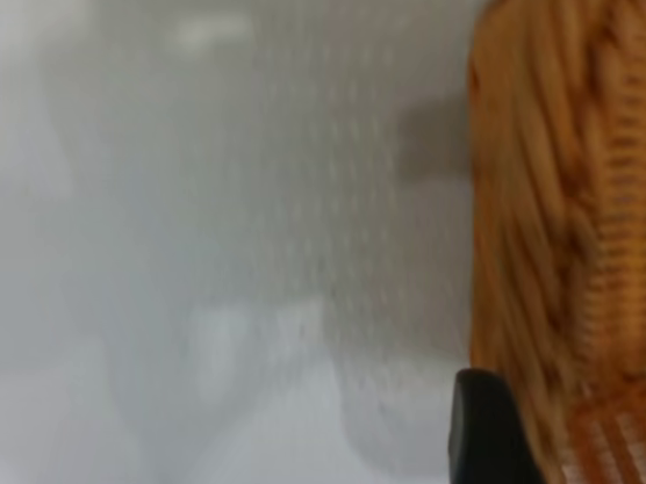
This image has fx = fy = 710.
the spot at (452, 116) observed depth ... 19.3 centimetres
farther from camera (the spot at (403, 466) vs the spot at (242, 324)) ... The spot at (403, 466)
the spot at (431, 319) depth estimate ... 21.8 centimetres
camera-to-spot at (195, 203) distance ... 18.8 centimetres
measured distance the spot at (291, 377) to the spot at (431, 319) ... 4.7 centimetres
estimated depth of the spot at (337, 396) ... 22.3 centimetres
